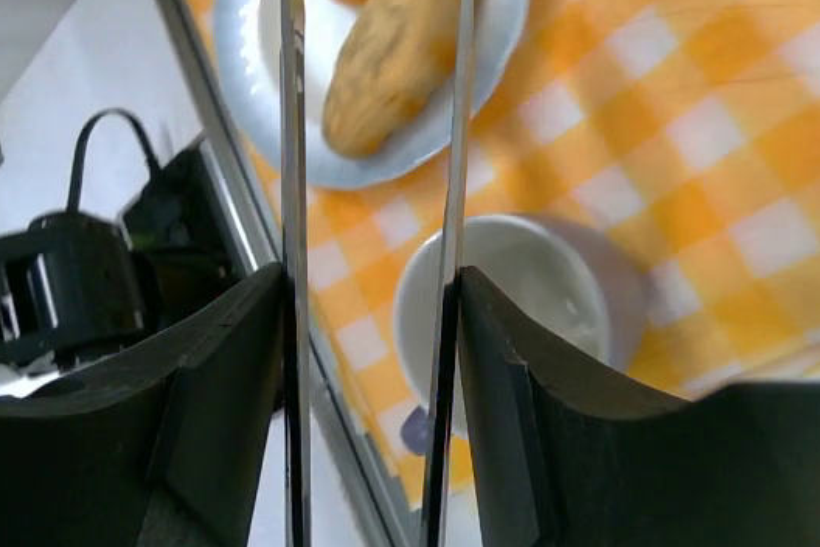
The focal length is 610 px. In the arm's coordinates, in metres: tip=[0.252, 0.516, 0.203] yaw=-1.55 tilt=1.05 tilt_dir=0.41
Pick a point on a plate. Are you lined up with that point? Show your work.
Plate: at (247, 0)
Where the gripper would land, going straight down: (556, 261)
Offset right in the image ≈ -0.191 m
Offset up in the image ≈ 0.154 m
Image right, in the arm's axes = (cos(yaw), sin(yaw)) = (cos(-1.55), sin(-1.55)) = (0.021, -1.000)
Image up, in the arm's axes = (-sin(yaw), cos(yaw)) = (1.000, 0.021)
Move = offset right * image right + offset up * image up = -0.191 * (0.021, -1.000) + 0.154 * (1.000, 0.021) = (0.150, 0.194) m
Goal = tip + move = (0.252, 0.516) + (0.150, 0.194) = (0.402, 0.710) m
Distance to move = sqrt(0.150^2 + 0.194^2) = 0.245 m
Lined up (within 0.02 m)? 0.245 >= 0.02, so no
